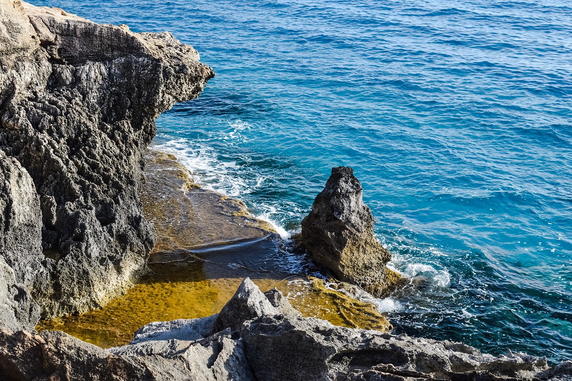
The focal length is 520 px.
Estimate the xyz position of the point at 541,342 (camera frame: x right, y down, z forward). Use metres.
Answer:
(5.81, 3.46, 11.80)

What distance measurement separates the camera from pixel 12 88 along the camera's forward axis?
10164 millimetres

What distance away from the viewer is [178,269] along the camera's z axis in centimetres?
1264

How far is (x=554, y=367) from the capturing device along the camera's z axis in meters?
6.37

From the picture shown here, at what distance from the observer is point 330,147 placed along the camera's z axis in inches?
880

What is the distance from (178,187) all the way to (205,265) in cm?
500

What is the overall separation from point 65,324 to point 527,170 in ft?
56.5

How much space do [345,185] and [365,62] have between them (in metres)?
20.3

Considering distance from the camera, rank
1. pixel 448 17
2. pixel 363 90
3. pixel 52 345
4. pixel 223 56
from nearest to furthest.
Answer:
pixel 52 345
pixel 363 90
pixel 223 56
pixel 448 17

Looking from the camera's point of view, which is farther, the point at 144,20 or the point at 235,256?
the point at 144,20

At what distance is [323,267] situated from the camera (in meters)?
13.4

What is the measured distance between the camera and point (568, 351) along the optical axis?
11.5 metres

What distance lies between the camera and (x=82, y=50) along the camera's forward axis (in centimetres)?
1095

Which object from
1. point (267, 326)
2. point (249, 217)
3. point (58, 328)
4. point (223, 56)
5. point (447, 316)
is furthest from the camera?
point (223, 56)

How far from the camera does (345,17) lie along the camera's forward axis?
4097 cm

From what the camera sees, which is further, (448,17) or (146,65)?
(448,17)

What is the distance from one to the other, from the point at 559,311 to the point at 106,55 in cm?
1238

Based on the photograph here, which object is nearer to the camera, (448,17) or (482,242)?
(482,242)

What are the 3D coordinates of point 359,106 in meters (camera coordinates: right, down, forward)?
(3.72, -4.27, 26.25)

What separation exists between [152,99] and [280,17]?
106 feet

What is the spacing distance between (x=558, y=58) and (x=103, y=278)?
29.1m

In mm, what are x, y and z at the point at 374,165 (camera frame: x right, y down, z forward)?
(3610, -1018, 21125)

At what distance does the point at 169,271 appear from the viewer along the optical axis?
40.9 feet
